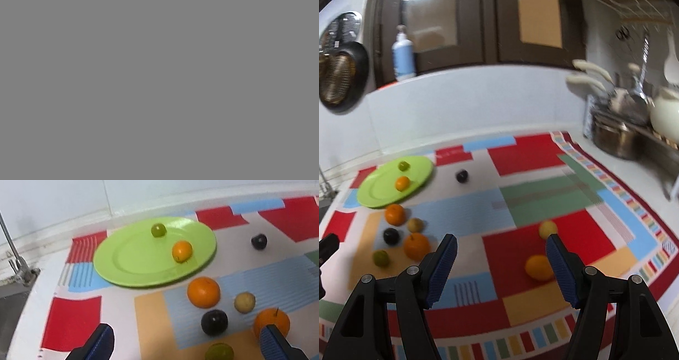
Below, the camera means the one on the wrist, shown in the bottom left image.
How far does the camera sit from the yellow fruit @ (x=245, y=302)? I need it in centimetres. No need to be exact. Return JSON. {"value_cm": 24}
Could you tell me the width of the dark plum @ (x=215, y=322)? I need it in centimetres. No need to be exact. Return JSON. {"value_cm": 3}
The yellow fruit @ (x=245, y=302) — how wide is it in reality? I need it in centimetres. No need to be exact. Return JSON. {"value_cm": 3}
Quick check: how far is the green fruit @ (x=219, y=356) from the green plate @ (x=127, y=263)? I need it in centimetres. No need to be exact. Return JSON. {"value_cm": 24}
